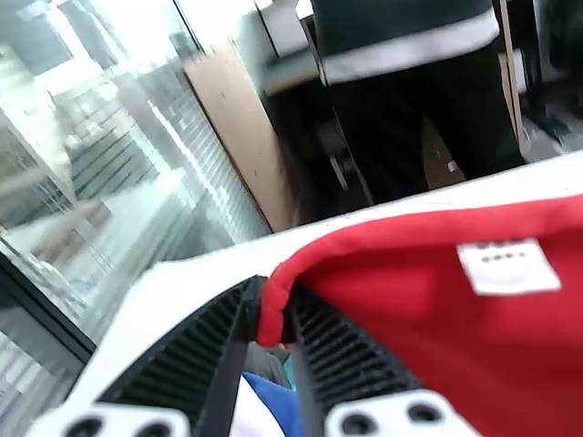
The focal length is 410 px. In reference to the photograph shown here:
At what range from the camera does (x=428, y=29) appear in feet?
3.008

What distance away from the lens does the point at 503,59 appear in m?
1.264

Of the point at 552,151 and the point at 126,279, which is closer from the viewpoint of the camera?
the point at 126,279

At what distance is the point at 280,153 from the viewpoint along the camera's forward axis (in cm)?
184.5

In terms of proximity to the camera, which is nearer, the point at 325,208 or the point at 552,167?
the point at 552,167

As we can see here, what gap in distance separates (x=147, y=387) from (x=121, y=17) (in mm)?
1247

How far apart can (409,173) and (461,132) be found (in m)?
0.176

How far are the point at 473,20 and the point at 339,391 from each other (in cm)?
100.8

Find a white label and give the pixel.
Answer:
(508,266)

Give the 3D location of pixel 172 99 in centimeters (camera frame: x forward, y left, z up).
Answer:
(122.7, 35.5, 35.3)

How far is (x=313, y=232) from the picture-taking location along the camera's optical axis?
636 mm

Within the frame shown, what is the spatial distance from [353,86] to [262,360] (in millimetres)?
794

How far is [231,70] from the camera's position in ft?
5.306

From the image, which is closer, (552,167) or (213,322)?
(213,322)

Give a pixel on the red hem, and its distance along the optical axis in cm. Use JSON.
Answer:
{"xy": [271, 314], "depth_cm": 11.9}

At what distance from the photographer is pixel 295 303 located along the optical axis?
11.6cm

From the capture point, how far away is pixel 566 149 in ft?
5.253

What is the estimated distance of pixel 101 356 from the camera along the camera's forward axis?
598 mm

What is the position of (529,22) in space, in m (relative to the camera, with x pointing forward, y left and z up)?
(1.885, -1.090, 0.900)
